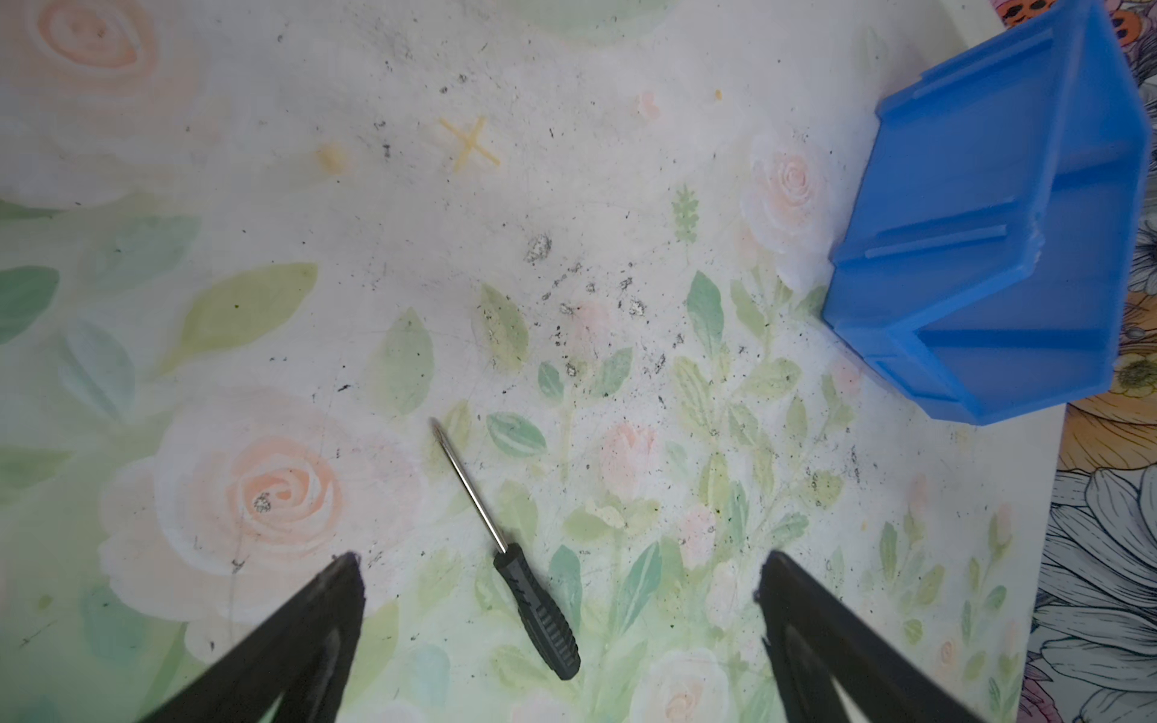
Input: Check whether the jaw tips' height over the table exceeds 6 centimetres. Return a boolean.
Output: True
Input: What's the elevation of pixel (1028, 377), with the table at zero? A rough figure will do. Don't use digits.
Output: Eight centimetres
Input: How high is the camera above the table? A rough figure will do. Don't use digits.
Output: Twenty-one centimetres
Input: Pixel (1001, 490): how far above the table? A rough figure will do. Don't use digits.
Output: Zero centimetres
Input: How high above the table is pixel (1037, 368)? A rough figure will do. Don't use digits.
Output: Eight centimetres
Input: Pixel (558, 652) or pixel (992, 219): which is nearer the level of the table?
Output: Pixel (558, 652)
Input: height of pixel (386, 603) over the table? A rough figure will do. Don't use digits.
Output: Zero centimetres
